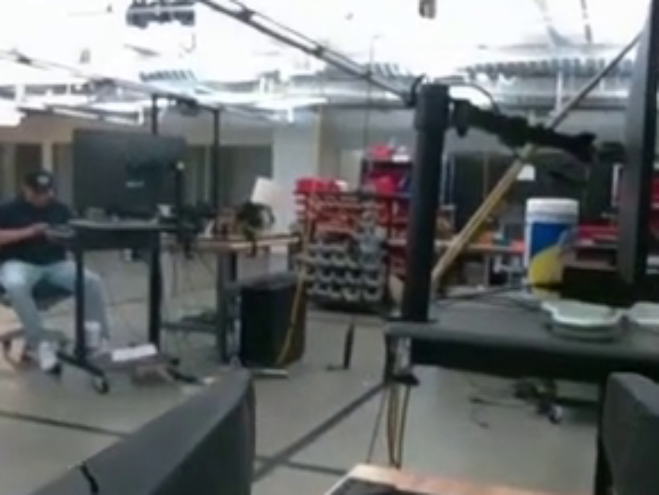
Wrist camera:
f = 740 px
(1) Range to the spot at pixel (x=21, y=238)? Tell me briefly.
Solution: The depth of the spot at pixel (x=21, y=238) is 396.3 cm.
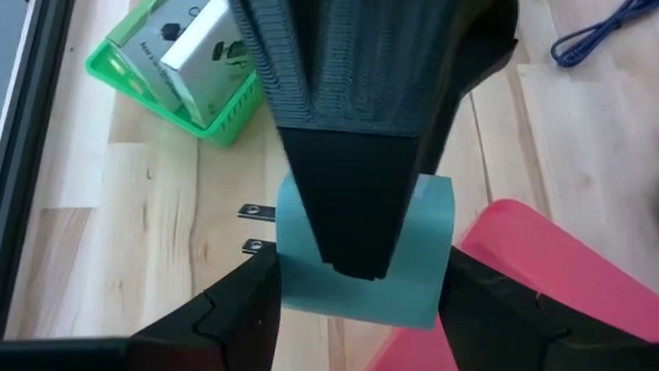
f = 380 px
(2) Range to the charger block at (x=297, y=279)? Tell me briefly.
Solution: The depth of the charger block at (x=297, y=279) is 9.7 cm.
